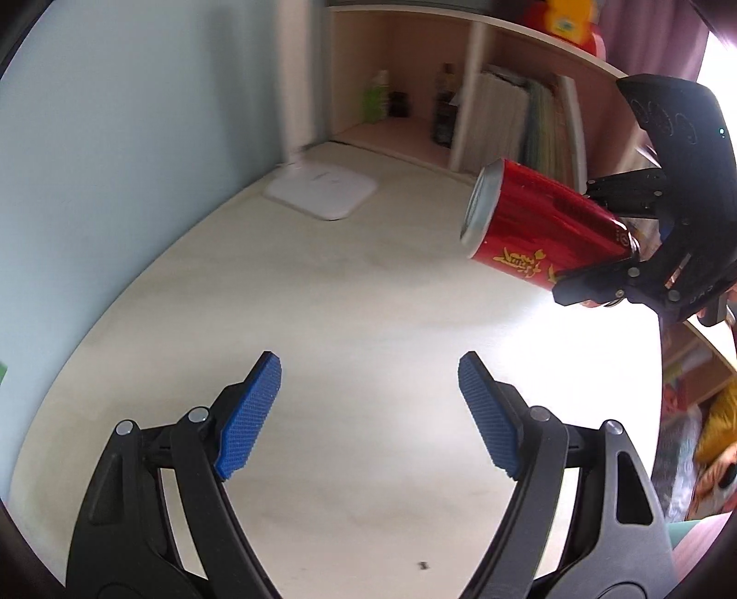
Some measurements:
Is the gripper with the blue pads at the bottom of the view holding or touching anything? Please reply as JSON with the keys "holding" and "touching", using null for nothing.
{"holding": null, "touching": null}
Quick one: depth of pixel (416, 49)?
0.463m
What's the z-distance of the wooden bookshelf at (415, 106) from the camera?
0.586m
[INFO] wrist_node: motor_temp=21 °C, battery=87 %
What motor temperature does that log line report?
The log line reports a motor temperature of 21 °C.
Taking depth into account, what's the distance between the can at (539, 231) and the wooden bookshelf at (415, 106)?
0.617m
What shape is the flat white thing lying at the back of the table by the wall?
A square with rounded corners
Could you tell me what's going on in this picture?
A gripper with blue pads is open above a pale tabletop, while another black gripper at the right holds a red can near a shelf of books.
